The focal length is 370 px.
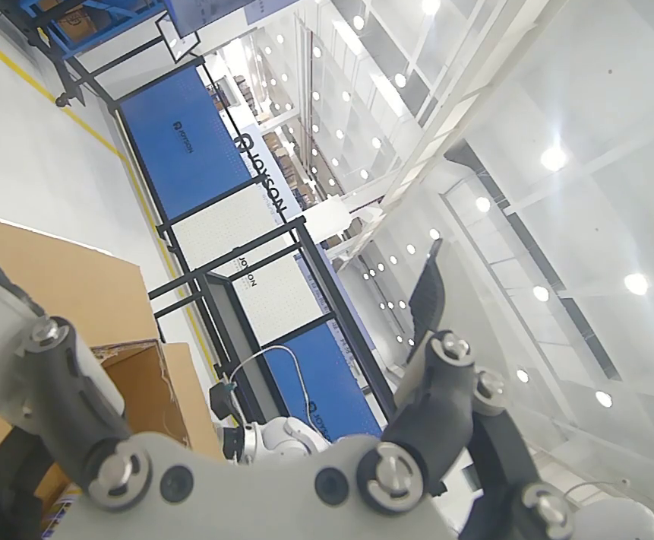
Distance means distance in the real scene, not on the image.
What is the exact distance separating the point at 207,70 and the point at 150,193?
145.2 centimetres

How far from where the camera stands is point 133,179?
10.124ft

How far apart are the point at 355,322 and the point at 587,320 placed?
5.94 m

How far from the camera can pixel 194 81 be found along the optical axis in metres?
3.34

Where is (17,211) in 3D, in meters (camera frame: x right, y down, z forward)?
(-1.390, -0.248, 1.387)

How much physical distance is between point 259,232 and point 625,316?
4884 mm

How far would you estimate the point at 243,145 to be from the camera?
3352mm

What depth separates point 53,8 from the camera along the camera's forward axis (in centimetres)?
199.2

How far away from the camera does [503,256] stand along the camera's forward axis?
19.321ft

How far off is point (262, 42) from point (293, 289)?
3.82m

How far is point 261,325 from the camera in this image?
320.7 centimetres

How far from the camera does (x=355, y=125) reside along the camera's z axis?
5.69m

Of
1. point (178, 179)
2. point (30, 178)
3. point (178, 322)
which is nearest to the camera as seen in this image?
point (30, 178)

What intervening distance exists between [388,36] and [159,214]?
4031mm

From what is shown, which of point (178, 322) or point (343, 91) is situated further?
point (343, 91)

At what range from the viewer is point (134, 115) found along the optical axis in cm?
329.4

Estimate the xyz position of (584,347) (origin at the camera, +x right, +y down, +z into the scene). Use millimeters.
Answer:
(3637, 1077, 5878)

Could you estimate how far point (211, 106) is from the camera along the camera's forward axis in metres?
3.33

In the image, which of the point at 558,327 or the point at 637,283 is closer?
the point at 637,283

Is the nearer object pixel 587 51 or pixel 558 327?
pixel 587 51

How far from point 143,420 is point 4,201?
1.49 metres

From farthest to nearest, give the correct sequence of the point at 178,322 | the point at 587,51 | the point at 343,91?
the point at 343,91 → the point at 587,51 → the point at 178,322

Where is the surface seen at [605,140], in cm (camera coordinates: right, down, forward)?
(325.7, -152.0, 458.7)
